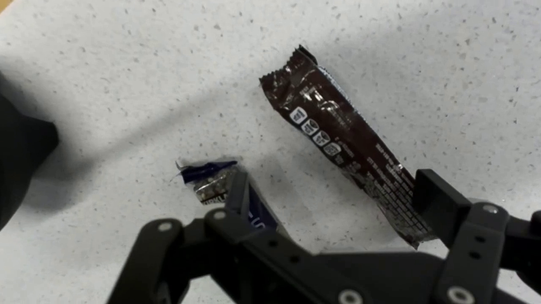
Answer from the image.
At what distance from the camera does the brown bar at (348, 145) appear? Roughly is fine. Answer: I'd estimate 16 centimeters.
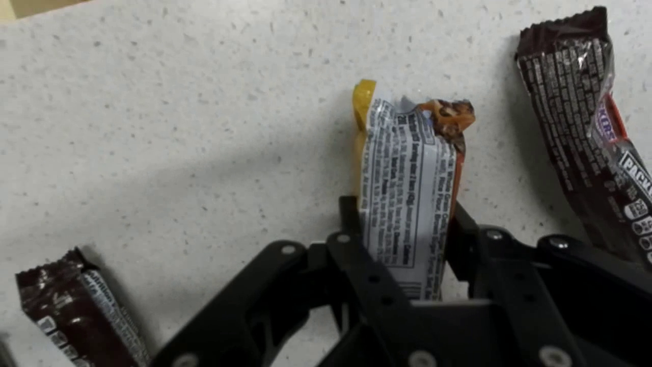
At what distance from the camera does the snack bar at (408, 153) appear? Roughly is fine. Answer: I'd estimate 14 centimeters.
